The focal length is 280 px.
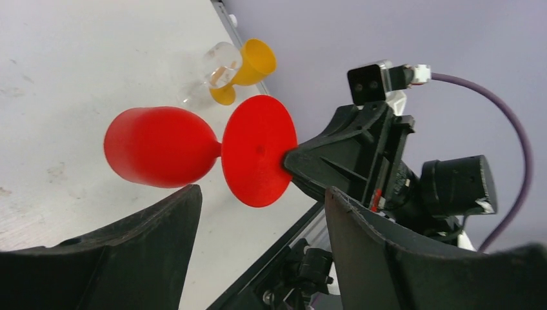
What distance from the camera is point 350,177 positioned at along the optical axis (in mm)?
237

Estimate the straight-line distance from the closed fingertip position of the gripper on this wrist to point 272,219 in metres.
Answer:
0.568

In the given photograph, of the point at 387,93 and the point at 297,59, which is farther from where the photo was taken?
the point at 297,59

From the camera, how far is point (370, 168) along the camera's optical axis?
0.239 metres

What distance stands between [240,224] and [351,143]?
45.1cm

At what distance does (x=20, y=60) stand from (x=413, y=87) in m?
0.750

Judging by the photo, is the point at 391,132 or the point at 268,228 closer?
the point at 391,132

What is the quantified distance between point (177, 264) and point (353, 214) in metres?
0.072

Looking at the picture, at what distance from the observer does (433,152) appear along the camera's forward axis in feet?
2.092

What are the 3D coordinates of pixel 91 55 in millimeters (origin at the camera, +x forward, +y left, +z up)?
(533, 349, 199)

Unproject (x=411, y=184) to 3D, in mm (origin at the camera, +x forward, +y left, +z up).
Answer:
(288, -145, -27)

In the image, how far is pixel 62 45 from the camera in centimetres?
50.5

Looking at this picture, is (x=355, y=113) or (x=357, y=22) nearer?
(x=355, y=113)

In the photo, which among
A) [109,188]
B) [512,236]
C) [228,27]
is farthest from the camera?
[228,27]

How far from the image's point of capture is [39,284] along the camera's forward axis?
5.0cm

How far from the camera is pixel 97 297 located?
0.205ft

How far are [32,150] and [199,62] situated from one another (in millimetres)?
394

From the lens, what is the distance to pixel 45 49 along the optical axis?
48.7 centimetres

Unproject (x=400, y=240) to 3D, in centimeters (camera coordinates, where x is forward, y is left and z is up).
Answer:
(7.6, -3.5, -2.2)

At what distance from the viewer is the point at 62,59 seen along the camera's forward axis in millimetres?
499

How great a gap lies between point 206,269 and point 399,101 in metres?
0.473

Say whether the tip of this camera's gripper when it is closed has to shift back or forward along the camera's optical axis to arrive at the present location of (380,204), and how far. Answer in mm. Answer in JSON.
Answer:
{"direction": "forward", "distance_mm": 84}

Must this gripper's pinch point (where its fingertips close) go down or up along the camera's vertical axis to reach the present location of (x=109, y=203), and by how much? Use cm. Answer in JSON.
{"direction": "down", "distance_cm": 6.1}

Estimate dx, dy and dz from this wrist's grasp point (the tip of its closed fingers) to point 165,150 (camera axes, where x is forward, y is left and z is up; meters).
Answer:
(0.083, 0.084, 0.023)

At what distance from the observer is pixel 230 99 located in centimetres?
71.7

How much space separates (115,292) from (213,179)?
0.565 m

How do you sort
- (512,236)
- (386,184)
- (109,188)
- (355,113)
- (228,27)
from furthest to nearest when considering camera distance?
(228,27) > (512,236) > (109,188) > (355,113) > (386,184)
